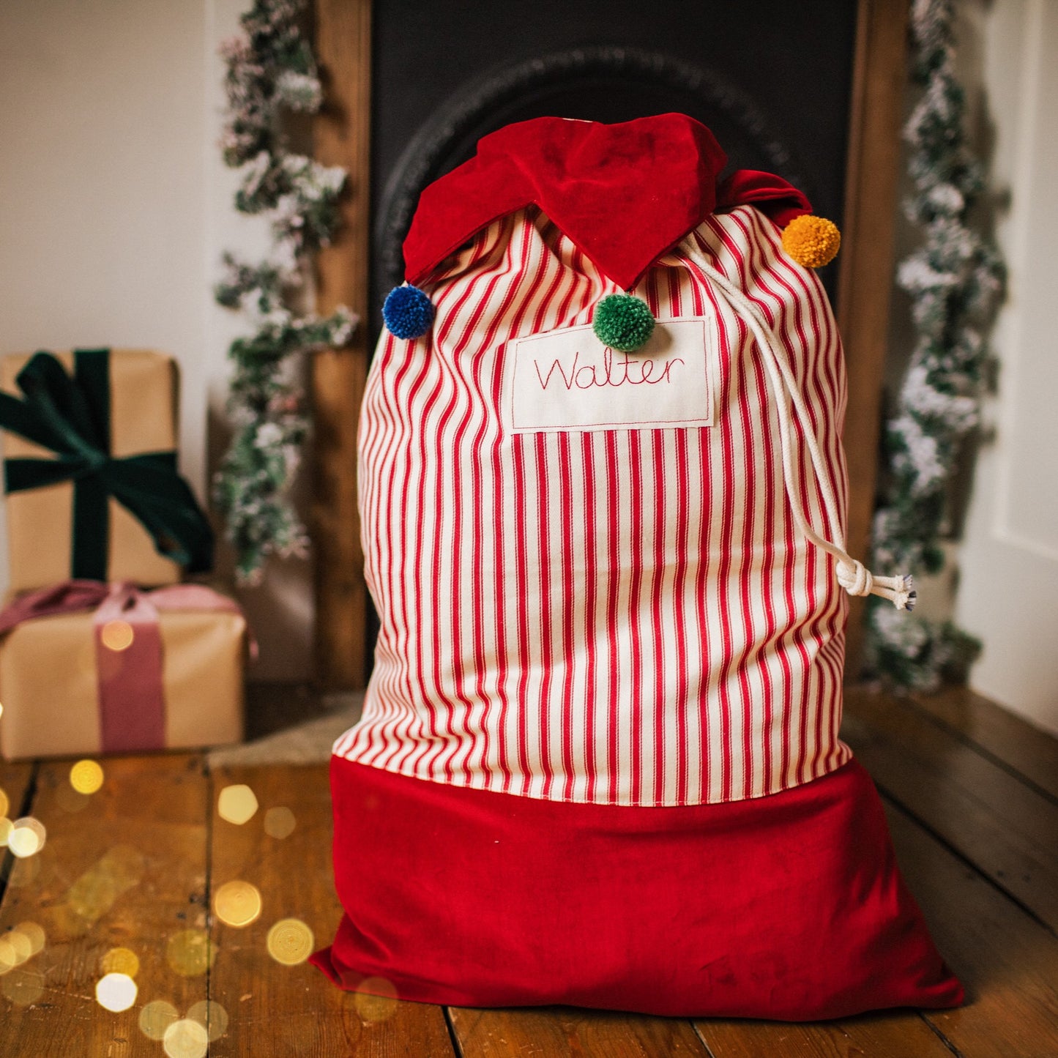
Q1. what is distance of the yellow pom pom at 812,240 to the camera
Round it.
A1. about 120 centimetres

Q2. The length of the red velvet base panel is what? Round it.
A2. about 43 centimetres

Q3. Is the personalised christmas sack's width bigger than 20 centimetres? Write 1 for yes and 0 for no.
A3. 1

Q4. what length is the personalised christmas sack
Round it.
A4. about 66 centimetres

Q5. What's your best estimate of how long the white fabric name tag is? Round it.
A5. about 15 centimetres

